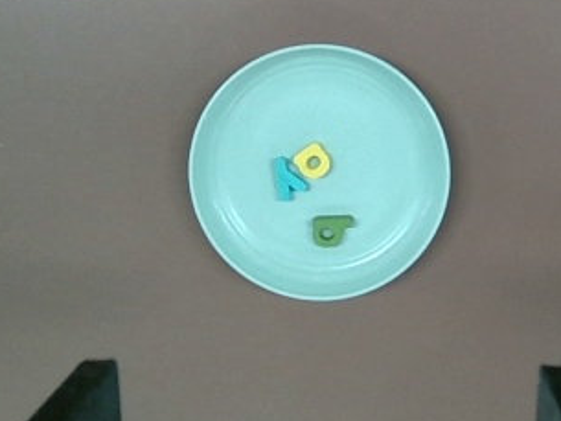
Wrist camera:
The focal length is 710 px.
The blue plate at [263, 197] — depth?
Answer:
Depth: 564 millimetres.
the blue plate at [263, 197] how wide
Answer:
Just about 198 millimetres.
